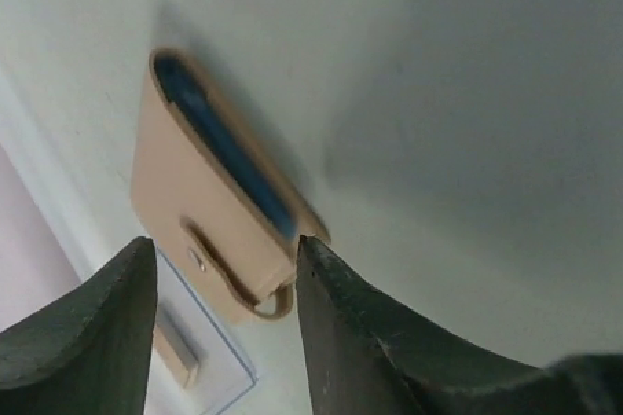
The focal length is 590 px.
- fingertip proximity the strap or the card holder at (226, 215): the card holder
